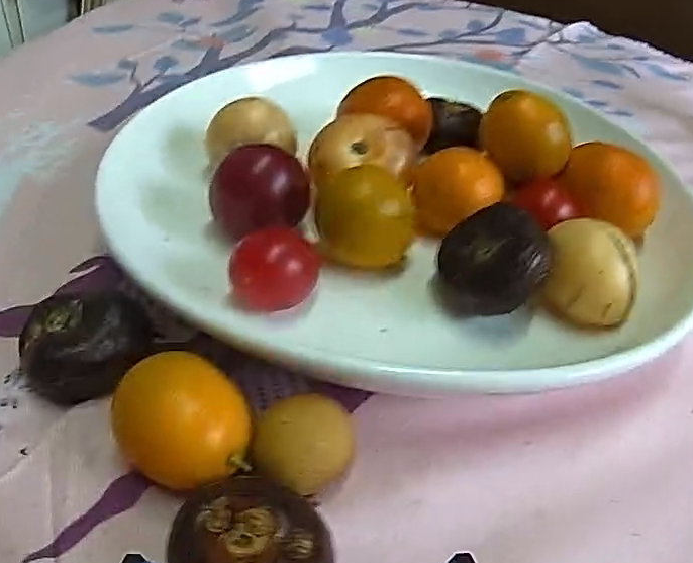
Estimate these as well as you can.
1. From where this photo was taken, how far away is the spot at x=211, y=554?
roughly 130 millimetres
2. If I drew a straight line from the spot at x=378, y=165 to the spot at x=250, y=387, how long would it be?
roughly 103 millimetres
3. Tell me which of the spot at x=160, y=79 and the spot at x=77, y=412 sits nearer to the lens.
the spot at x=77, y=412
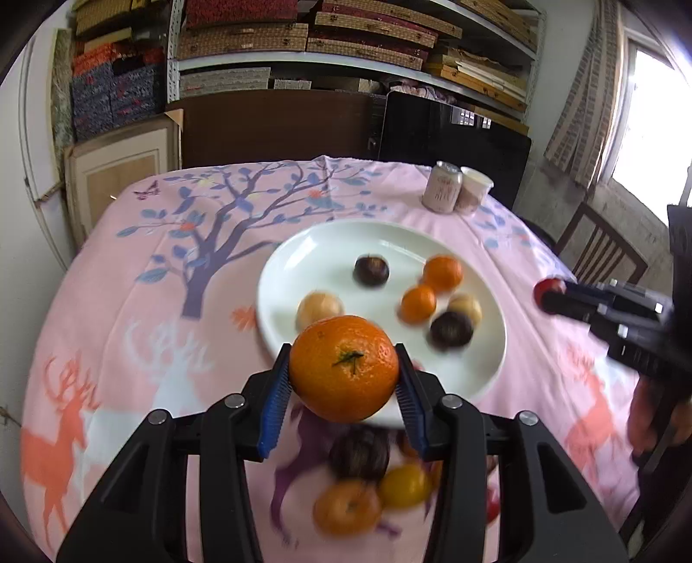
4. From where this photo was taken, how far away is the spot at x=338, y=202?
roughly 439 millimetres
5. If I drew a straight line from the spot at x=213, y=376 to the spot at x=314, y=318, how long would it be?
roughly 102 millimetres
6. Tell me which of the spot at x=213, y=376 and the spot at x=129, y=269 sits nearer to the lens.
the spot at x=213, y=376
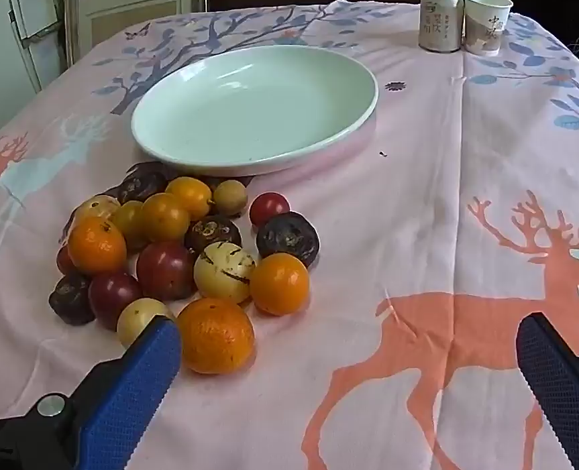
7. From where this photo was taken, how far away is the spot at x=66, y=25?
roughly 1331 millimetres
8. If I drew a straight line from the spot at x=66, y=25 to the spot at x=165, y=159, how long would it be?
roughly 1491 millimetres
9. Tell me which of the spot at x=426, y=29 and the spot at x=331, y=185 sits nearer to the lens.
the spot at x=331, y=185
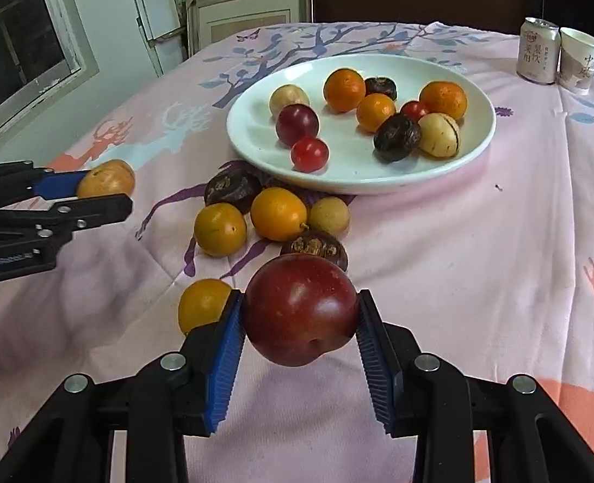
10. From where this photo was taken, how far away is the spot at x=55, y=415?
roughly 52 millimetres
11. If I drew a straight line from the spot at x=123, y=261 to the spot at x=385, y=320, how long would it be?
roughly 205 millimetres
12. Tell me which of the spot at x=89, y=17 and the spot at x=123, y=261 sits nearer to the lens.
the spot at x=123, y=261
